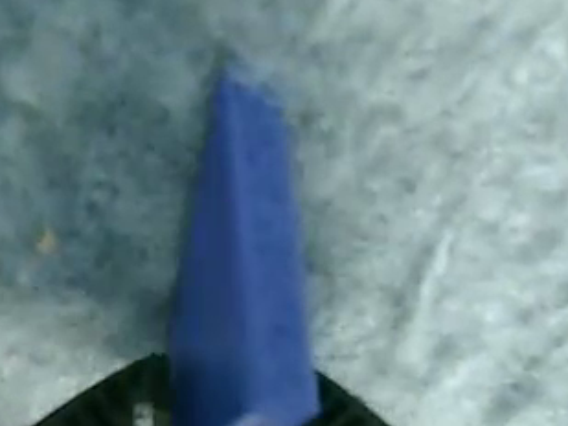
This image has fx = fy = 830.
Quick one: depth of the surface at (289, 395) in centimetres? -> 9.7 centimetres
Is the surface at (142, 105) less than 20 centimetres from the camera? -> yes
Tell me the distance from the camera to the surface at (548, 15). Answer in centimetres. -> 11.5 centimetres
